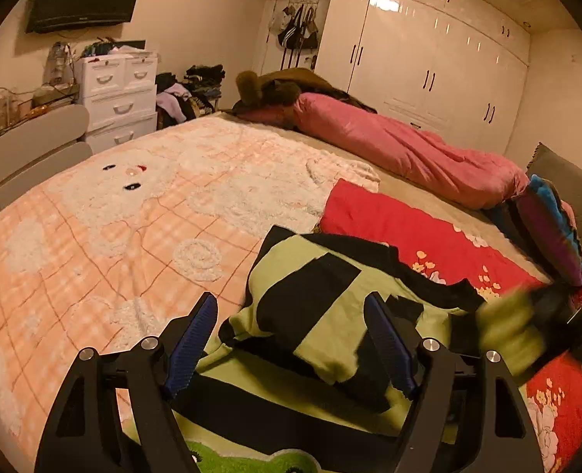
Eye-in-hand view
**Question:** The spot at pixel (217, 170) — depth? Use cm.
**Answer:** It's roughly 45 cm from the lens.

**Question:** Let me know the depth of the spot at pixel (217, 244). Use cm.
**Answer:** Its depth is about 29 cm.

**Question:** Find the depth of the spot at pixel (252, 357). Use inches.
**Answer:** I'd say 7 in.

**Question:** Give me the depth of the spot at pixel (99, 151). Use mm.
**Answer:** Approximately 931 mm.

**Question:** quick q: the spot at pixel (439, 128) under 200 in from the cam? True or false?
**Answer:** true

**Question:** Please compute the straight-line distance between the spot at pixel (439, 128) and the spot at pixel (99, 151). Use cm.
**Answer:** 292 cm or so.

